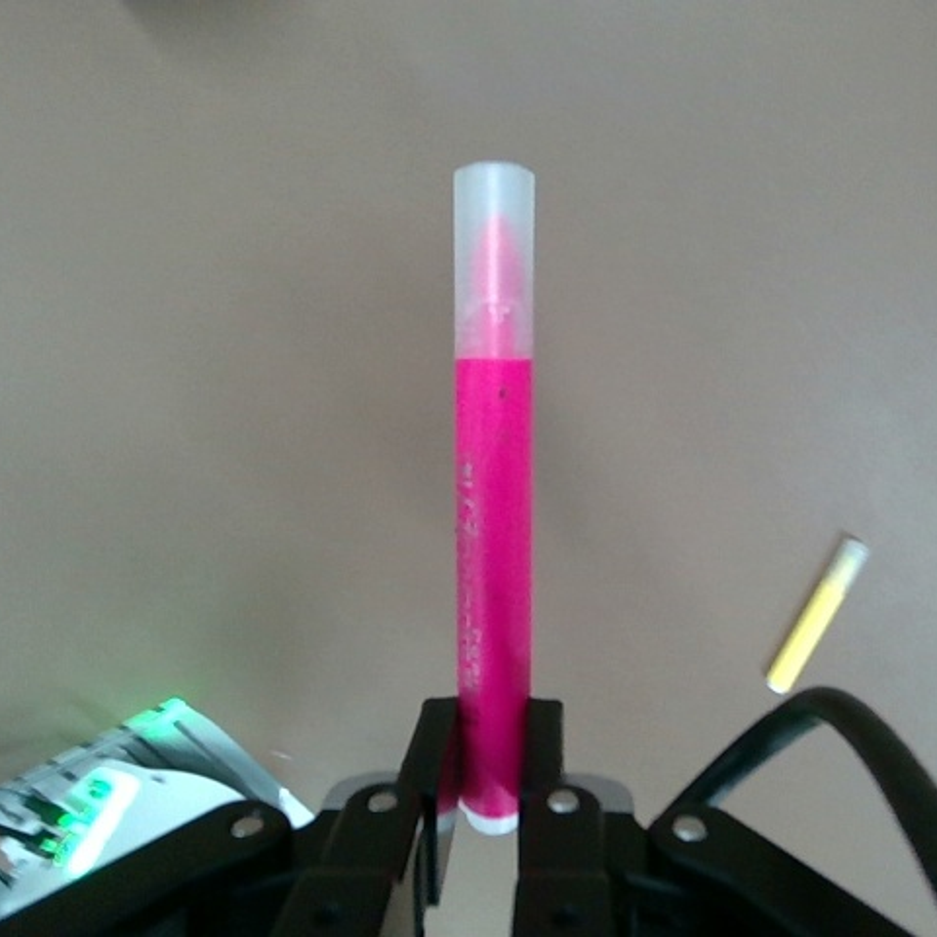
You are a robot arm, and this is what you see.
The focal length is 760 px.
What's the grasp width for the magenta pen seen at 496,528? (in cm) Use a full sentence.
To fit around the magenta pen seen at 496,528, the fingers should spread 1.3 cm.

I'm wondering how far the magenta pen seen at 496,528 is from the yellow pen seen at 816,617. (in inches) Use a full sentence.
The actual distance between the yellow pen seen at 816,617 and the magenta pen seen at 496,528 is close to 17.6 in.

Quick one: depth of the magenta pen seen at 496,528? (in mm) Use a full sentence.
The z-distance from the camera to the magenta pen seen at 496,528 is 138 mm.

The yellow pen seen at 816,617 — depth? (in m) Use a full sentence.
Measured from the camera, the yellow pen seen at 816,617 is 0.527 m away.

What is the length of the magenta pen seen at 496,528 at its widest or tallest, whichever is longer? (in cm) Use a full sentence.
Based on the photo, the length of the magenta pen seen at 496,528 is estimated at 12.5 cm.

